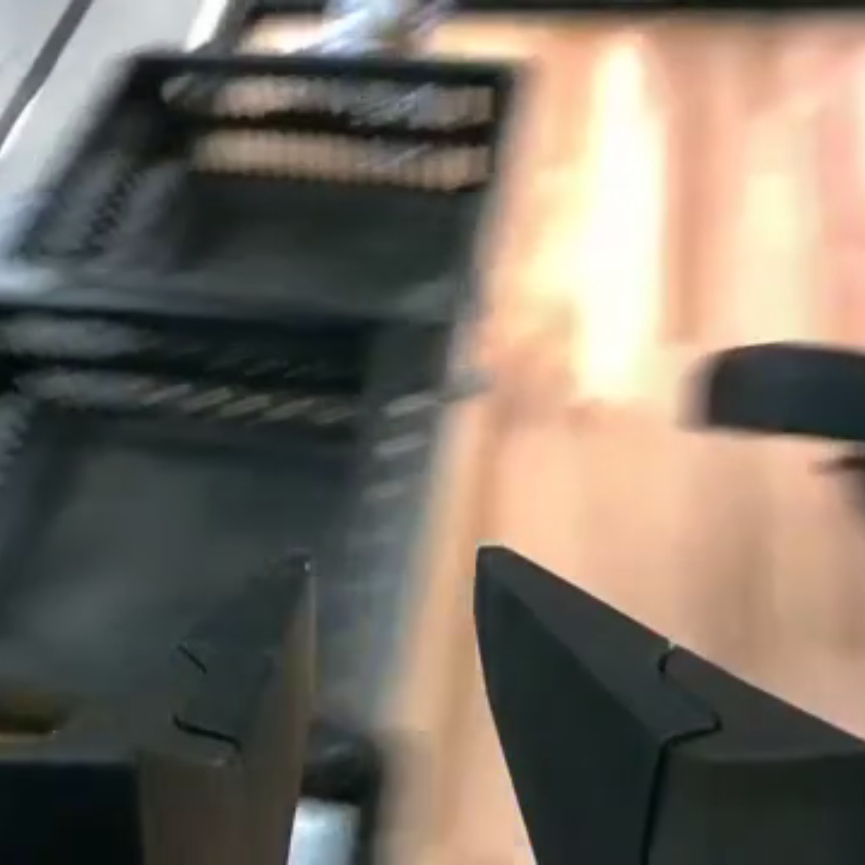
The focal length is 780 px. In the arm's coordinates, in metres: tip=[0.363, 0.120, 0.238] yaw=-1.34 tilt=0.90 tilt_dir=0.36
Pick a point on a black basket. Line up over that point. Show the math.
Black basket: at (277, 179)
Going straight down, the gripper lands at: (455, 795)
Offset right in the image ~ -0.079 m
Offset up in the image ~ 0.353 m
Image right, in the arm's axes = (cos(yaw), sin(yaw)) = (cos(-1.34), sin(-1.34)) = (0.229, -0.973)
Image up, in the arm's axes = (-sin(yaw), cos(yaw)) = (0.973, 0.229)
Move = offset right * image right + offset up * image up = -0.079 * (0.229, -0.973) + 0.353 * (0.973, 0.229) = (0.325, 0.158) m
New position = tip + move = (0.363, 0.120) + (0.325, 0.158) = (0.688, 0.278) m
Length of the move = sqrt(0.325**2 + 0.158**2) = 0.361 m
Already lined up (within 0.02 m)? 0.361 >= 0.02, so no
